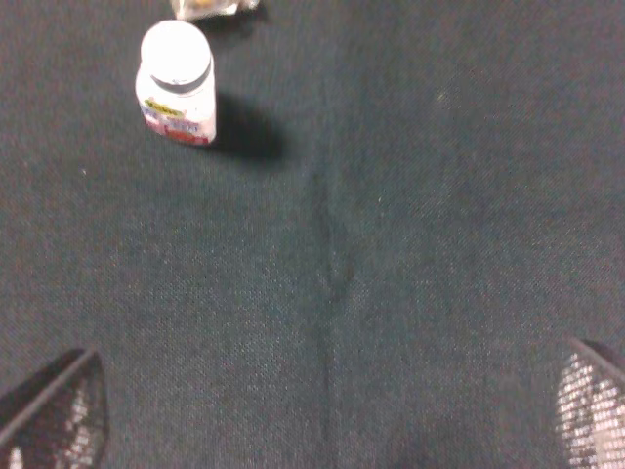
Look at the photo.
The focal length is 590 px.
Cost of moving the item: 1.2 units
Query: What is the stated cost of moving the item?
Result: 1.2 units
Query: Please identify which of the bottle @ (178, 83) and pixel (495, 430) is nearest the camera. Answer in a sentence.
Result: Pretty sure it's the bottle @ (178, 83).
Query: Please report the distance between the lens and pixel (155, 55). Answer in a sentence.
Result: It's 0.272 m away.
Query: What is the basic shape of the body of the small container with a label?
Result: Roughly cylindrical
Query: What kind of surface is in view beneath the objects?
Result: A dark cloth
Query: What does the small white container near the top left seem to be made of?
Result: It seems to be made of plastic.
